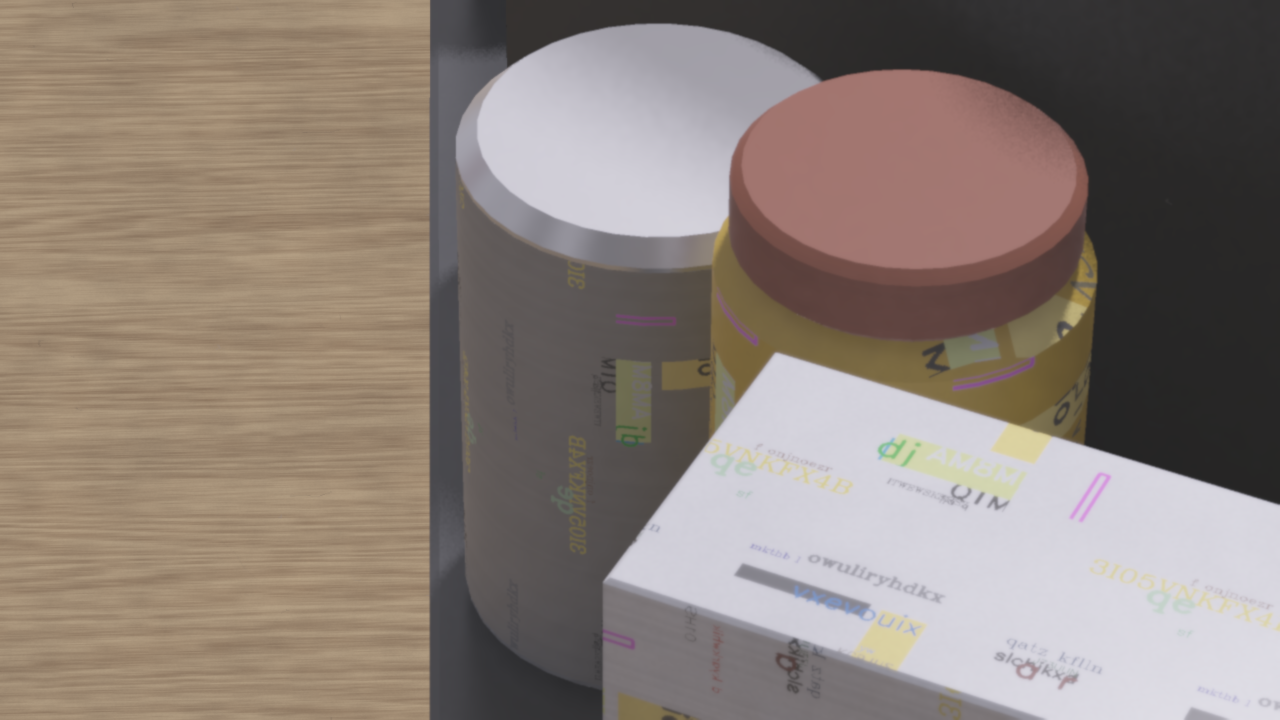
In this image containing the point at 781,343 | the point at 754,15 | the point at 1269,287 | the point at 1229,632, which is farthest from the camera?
the point at 754,15

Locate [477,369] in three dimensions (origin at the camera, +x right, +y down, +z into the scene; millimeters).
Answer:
(-30, 2, 917)

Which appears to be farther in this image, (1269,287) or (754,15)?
(754,15)

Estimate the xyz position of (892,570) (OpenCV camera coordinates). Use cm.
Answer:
(3.7, 3.1, 73.3)

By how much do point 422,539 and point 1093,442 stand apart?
1.31 m

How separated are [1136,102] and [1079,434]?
8.2cm

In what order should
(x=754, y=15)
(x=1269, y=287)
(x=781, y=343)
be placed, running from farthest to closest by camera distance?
(x=754, y=15)
(x=1269, y=287)
(x=781, y=343)

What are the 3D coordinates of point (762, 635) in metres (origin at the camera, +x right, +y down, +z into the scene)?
(0.018, 0.040, 0.723)

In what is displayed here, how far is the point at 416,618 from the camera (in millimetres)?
2207

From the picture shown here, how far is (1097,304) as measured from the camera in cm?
93.3

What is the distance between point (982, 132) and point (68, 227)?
1.64 m

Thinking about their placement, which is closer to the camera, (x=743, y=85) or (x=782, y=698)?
(x=782, y=698)

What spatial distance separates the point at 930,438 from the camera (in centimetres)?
75.7

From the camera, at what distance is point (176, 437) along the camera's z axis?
2.31 m

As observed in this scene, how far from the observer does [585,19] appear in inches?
39.68

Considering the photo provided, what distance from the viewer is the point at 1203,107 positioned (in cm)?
88.7

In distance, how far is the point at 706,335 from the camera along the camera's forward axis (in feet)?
2.91

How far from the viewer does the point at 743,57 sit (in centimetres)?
92.0

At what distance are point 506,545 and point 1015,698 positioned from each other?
23.7 centimetres

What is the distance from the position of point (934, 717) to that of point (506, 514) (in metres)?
0.22

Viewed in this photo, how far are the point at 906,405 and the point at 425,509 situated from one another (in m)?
1.51

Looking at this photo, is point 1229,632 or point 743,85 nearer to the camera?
point 1229,632

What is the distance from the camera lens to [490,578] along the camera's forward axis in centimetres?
94.6
